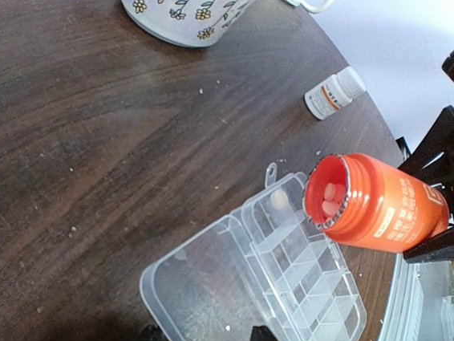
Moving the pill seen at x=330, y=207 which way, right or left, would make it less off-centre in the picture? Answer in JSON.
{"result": "left"}
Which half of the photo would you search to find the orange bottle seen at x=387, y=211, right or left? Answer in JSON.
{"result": "right"}
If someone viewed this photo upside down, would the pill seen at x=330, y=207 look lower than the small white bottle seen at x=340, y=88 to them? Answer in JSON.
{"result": "no"}
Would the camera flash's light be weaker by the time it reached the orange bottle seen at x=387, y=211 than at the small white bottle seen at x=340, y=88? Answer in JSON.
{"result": "no"}
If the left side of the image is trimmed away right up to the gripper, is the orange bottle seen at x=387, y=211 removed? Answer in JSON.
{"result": "no"}
